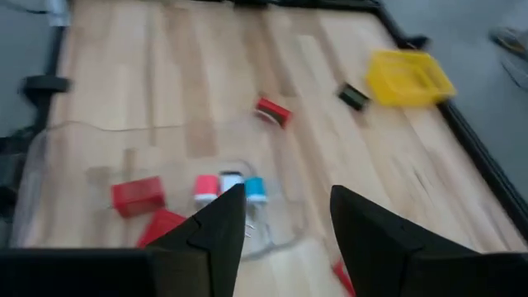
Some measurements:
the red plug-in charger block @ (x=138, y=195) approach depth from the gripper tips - 18 centimetres
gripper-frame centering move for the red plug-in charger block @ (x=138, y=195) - 16 centimetres to the left, 10 centimetres down
